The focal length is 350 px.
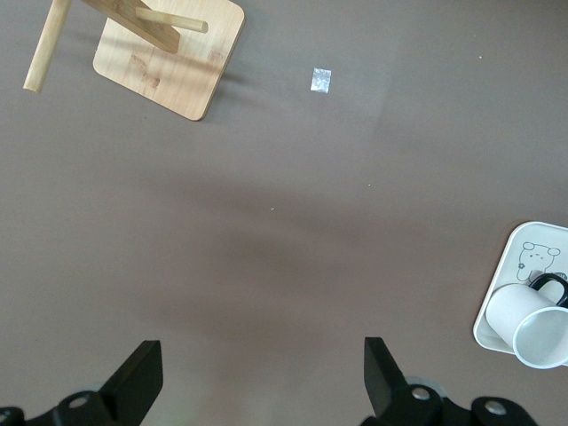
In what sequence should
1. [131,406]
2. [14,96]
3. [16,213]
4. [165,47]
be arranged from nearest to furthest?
[131,406] → [165,47] → [14,96] → [16,213]

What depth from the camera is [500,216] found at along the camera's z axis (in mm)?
508

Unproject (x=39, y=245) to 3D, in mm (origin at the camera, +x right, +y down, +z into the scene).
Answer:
(-382, 44, 527)

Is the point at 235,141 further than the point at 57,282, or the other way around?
the point at 57,282

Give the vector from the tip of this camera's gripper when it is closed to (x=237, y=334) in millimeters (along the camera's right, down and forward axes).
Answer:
(-70, 129, 396)

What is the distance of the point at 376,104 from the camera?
1.549ft

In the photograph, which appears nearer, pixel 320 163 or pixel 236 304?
pixel 320 163

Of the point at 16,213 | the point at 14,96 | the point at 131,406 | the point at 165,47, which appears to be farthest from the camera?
the point at 16,213

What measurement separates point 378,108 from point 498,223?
0.25 metres

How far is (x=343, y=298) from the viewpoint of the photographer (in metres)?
0.54

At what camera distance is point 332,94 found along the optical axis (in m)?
0.47

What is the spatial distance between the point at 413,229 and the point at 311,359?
271 mm

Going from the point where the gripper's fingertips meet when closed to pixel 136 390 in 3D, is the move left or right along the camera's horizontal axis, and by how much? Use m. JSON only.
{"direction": "left", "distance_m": 0.045}

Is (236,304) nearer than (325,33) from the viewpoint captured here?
No

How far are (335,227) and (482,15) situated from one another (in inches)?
13.42

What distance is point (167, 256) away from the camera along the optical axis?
529 millimetres

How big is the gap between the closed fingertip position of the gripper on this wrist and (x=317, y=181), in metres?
0.36

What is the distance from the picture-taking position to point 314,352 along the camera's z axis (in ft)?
1.86

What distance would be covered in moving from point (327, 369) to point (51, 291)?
46.5 centimetres

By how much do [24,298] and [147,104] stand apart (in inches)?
14.79

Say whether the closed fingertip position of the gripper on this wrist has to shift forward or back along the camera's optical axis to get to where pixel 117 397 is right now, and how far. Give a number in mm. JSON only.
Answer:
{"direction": "back", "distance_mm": 51}

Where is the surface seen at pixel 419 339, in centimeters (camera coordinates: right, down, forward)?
(21.7, 20.1, 55.9)

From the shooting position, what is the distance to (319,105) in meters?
0.47

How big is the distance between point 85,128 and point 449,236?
1.819ft

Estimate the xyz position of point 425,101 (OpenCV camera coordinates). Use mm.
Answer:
(191, -158, 470)

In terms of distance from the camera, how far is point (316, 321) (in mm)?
553

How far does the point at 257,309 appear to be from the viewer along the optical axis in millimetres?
549
